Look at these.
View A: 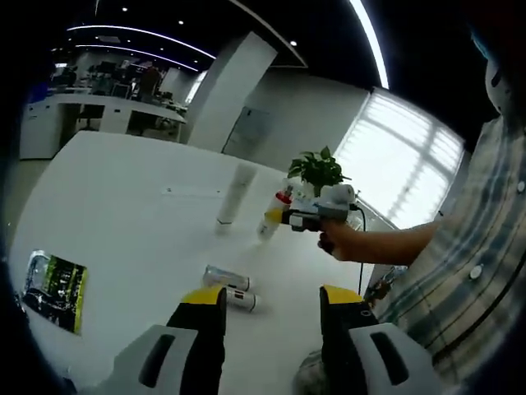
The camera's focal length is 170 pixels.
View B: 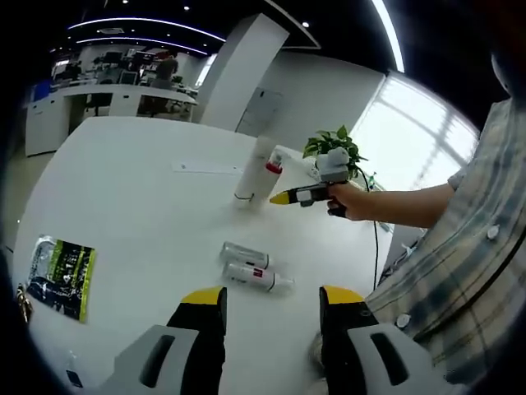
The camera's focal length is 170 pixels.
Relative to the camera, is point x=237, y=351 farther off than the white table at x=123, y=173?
No
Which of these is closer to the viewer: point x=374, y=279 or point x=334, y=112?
Point x=374, y=279 sits closer.
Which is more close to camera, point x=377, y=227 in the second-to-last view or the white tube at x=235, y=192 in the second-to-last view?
That would be the white tube at x=235, y=192 in the second-to-last view.
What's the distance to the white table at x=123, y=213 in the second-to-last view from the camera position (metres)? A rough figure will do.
0.3 m from the camera.
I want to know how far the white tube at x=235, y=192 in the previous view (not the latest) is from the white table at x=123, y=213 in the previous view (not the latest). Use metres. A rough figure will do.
They're about 0.3 m apart.
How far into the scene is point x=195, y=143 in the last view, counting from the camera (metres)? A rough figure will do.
That's 0.6 m.
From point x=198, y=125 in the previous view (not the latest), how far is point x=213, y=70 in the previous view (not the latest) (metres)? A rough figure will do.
roughly 1.0 m
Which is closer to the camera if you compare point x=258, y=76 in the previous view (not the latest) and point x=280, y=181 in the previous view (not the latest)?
Looks like point x=280, y=181 in the previous view (not the latest).
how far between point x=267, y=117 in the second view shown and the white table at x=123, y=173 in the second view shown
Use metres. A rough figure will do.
I'd say 3.1 m.
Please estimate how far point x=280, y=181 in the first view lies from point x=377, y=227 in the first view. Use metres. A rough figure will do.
Straight line: 1.6 m.
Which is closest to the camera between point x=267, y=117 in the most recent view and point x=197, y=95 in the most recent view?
Point x=197, y=95 in the most recent view, by the look of it.
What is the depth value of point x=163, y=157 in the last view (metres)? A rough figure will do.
Its depth is about 0.4 m.
